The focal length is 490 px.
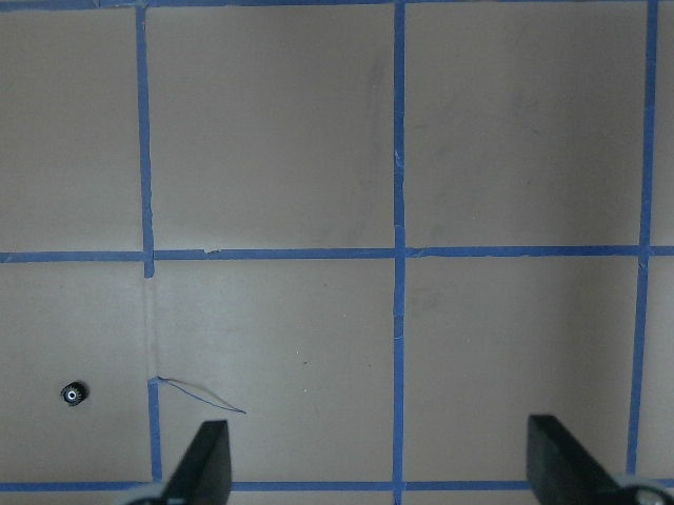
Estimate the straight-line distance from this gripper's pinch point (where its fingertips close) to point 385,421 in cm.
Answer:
35.6

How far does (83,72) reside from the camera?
0.462 meters

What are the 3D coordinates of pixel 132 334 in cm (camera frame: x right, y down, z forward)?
(-21.1, 8.5, 48.6)

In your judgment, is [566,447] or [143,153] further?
[143,153]

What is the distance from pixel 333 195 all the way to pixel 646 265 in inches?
12.47

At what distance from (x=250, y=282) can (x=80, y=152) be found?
0.206m

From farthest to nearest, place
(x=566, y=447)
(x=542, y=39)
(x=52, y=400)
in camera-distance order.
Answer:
(x=52, y=400) > (x=542, y=39) > (x=566, y=447)

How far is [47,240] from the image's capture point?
18.79 inches

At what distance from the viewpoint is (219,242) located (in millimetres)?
478

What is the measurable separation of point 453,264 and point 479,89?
16.9cm

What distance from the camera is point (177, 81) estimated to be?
1.520ft

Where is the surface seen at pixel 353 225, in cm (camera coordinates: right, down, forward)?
(1.0, -2.3, 47.6)

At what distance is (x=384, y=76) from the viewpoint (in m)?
0.463

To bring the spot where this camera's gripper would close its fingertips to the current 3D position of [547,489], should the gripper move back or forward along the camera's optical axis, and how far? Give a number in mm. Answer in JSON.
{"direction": "back", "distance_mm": 28}

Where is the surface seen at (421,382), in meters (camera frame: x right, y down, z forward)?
(0.079, 0.135, 0.491)

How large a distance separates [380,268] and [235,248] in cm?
14.4

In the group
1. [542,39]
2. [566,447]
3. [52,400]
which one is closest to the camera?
[566,447]

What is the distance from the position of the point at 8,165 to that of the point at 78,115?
86mm

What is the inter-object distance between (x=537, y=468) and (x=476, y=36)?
0.422 meters

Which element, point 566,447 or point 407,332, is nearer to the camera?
point 566,447

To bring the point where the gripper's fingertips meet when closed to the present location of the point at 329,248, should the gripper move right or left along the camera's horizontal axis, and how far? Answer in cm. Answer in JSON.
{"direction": "left", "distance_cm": 2.5}

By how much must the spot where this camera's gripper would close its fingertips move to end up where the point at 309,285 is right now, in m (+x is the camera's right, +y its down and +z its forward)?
(-0.045, -0.024, 0.322)

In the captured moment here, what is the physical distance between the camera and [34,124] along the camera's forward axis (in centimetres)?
46.7

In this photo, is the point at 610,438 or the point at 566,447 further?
the point at 610,438

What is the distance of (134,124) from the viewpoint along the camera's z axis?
1.531ft

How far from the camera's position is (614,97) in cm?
46.5

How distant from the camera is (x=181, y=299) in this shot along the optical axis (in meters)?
0.483
